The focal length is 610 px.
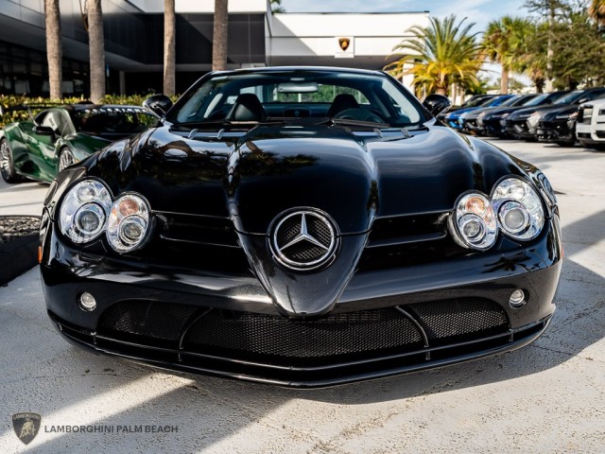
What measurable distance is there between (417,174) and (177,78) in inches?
1447

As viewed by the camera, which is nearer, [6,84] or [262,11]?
[6,84]

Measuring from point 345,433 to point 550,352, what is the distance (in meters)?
1.16

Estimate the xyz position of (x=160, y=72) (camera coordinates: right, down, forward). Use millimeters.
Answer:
(-8411, -9138, 35781)

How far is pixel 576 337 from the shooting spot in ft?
9.32

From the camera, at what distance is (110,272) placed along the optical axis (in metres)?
2.11

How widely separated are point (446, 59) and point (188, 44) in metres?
13.4

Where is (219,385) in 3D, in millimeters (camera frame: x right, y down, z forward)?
(-325, 622, 2377)

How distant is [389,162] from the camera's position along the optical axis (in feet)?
8.00

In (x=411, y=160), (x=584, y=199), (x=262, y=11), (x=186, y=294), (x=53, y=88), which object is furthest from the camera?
(x=262, y=11)

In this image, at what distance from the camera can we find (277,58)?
3684 cm

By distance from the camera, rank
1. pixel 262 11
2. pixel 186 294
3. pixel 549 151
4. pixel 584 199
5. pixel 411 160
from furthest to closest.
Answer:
pixel 262 11, pixel 549 151, pixel 584 199, pixel 411 160, pixel 186 294

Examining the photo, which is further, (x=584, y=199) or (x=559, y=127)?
(x=559, y=127)

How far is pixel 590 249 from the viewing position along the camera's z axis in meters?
4.57

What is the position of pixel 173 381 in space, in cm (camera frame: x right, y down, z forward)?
(-52, 62, 242)

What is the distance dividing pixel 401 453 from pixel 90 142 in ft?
18.7

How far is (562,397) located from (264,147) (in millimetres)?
1526

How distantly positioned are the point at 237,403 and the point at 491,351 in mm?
940

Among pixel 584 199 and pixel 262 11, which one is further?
pixel 262 11

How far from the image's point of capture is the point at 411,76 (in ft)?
120

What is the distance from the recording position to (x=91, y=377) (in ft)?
8.05

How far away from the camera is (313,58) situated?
3684 cm

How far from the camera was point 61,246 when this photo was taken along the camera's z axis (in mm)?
2246
